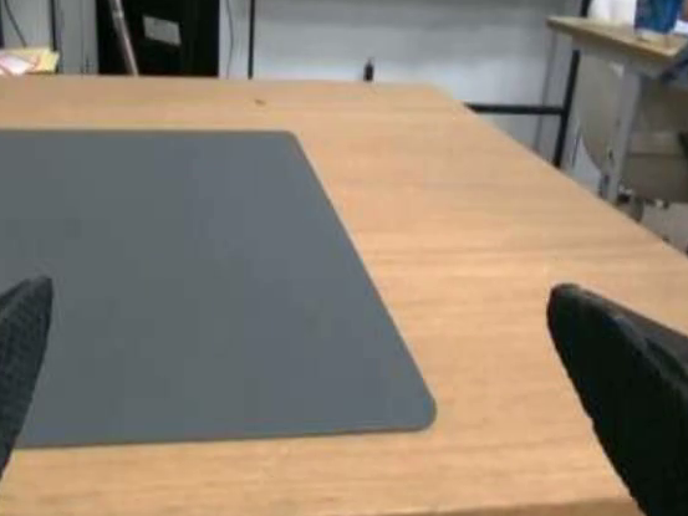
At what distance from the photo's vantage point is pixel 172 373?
25.7 centimetres

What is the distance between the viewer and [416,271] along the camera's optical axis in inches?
14.34

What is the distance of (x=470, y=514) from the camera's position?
0.220 metres

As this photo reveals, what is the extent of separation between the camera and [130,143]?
1.709ft

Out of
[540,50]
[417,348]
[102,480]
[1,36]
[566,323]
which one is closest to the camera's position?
[566,323]

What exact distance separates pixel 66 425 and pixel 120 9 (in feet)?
8.342

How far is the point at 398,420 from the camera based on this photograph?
0.823ft

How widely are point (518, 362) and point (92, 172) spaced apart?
0.332 meters

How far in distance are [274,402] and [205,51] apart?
2.558 meters

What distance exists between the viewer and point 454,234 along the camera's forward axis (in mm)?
415

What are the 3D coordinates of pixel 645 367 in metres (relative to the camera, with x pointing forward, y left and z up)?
(0.102, -0.047, -0.013)

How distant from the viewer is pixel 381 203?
0.452m

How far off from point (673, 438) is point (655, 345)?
0.038ft

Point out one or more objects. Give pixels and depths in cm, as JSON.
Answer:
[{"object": "dark mat", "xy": [146, 255], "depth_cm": 34.7}]

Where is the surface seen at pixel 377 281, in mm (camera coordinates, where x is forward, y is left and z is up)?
(348, -18, -11)

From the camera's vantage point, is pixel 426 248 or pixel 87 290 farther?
pixel 426 248

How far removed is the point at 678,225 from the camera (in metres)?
2.651

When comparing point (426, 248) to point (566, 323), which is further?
point (426, 248)
